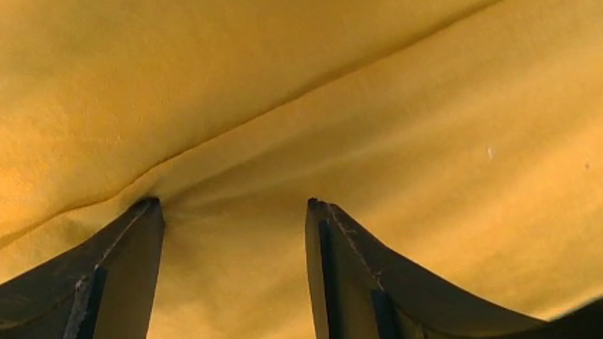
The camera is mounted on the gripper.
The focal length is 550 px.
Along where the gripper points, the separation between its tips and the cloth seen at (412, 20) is 1.3 in.
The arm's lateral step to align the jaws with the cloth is 1.8 in to the right.
